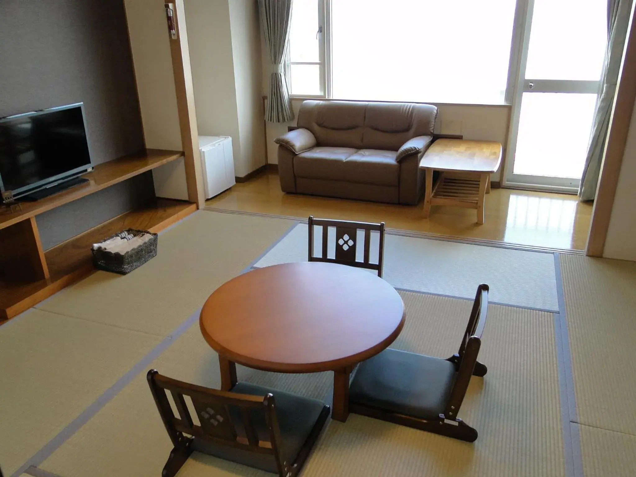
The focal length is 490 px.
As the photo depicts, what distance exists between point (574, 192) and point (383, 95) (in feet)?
7.05

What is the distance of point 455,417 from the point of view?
1.95m

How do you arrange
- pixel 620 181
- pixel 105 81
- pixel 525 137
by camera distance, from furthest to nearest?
pixel 525 137 → pixel 105 81 → pixel 620 181

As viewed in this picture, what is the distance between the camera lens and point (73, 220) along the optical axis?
3.86 m

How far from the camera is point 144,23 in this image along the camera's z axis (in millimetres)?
4168

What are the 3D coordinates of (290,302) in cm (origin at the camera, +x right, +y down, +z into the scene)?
(-12, 28, 213)

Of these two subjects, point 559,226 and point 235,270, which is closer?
point 235,270

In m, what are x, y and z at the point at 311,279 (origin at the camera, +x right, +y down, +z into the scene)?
(-0.03, 0.20, 2.34)

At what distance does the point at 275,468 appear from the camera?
1823 millimetres

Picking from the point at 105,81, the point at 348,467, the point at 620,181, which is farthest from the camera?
the point at 105,81

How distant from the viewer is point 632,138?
322cm

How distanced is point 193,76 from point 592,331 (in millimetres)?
4371

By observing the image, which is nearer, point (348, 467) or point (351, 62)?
point (348, 467)

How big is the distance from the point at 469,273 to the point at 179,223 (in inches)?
97.8

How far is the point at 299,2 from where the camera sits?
5.16 m

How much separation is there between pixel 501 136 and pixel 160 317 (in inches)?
145

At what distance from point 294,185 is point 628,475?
3.66 meters

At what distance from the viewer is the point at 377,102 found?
5.00 m

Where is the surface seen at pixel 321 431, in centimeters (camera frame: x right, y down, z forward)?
(1, 81, 205)

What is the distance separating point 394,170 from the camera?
4.43 m

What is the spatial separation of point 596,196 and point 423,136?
1.77 m

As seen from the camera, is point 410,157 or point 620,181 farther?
point 410,157

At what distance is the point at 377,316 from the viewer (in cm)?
202
